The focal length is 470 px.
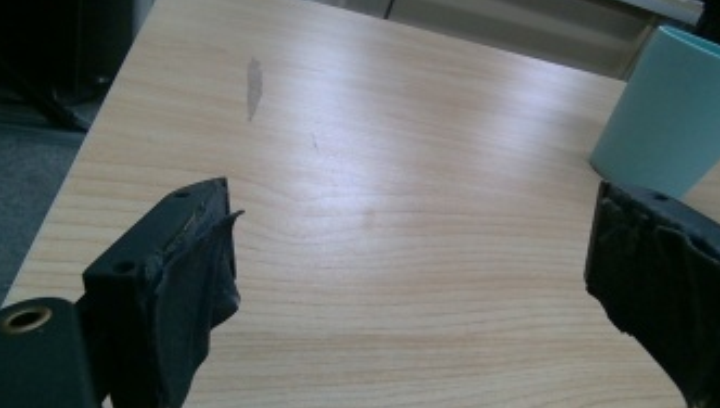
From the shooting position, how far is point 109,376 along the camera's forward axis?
0.068 meters

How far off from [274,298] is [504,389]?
0.084 metres

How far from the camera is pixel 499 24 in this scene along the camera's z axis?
1614 millimetres

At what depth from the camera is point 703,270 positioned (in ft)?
0.229

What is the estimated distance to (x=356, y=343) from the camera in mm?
157

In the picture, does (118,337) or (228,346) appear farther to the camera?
(228,346)

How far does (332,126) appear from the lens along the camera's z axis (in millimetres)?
278

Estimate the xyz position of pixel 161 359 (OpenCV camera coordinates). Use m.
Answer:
(-0.029, 0.023, 0.069)

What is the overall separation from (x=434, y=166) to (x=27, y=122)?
138.1 cm

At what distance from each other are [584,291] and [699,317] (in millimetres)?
159

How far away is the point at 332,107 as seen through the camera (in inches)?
11.73

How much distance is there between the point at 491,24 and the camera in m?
1.610

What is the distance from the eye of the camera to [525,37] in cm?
165.5

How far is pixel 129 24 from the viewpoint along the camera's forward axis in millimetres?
1328

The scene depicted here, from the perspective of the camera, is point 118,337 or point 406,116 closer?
point 118,337

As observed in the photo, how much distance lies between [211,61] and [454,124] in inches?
6.69

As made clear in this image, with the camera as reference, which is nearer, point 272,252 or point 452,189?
point 272,252

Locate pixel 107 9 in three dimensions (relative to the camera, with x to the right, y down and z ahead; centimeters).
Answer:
(-67.1, -51.6, 123.5)

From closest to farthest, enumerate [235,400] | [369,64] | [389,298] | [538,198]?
[235,400], [389,298], [538,198], [369,64]

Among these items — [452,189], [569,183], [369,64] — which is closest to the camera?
[452,189]

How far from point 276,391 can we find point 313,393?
1.1 cm

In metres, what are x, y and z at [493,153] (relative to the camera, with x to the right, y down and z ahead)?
(0.090, -0.034, 0.316)

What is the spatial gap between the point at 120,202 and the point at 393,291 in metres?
0.109
